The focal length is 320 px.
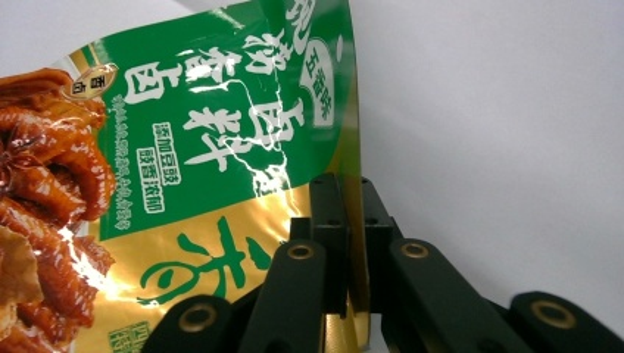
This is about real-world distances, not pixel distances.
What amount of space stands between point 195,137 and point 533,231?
0.14 meters

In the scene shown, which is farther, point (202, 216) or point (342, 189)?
point (202, 216)

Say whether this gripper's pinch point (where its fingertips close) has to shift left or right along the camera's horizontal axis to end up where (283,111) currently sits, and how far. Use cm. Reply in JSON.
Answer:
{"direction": "left", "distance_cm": 2.0}

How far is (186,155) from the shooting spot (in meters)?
0.12

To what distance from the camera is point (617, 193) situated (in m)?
0.12

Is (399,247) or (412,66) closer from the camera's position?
(399,247)

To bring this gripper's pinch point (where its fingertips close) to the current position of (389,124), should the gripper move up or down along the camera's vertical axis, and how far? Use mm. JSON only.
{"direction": "up", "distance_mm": 30}

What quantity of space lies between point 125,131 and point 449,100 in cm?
13.9

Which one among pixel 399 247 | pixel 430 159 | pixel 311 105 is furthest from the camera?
pixel 430 159

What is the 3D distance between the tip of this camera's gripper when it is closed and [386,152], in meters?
0.04

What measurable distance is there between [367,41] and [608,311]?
14.4 cm

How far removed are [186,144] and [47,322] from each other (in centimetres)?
7.4

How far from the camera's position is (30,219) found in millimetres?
115

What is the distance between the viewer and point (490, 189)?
0.13 metres

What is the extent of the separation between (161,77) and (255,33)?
46mm

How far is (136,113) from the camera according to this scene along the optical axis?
132mm

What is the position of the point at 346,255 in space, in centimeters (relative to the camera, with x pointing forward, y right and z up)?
(7.8, 0.9, -1.9)

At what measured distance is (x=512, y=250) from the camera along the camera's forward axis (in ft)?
0.38

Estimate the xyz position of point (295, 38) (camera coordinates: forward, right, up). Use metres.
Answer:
(0.127, -0.006, 0.054)

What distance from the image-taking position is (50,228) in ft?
0.37

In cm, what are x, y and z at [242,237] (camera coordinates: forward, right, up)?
(11.6, -2.5, -2.2)

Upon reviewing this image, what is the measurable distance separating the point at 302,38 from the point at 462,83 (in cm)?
7.9

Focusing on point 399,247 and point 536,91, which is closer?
point 399,247

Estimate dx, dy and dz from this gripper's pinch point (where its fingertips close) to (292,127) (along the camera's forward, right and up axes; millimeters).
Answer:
(5, -16, 25)

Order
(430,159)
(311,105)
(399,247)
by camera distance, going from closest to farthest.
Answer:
(399,247) → (311,105) → (430,159)

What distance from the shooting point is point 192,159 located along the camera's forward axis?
4.89 inches

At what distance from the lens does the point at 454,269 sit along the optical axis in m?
0.06
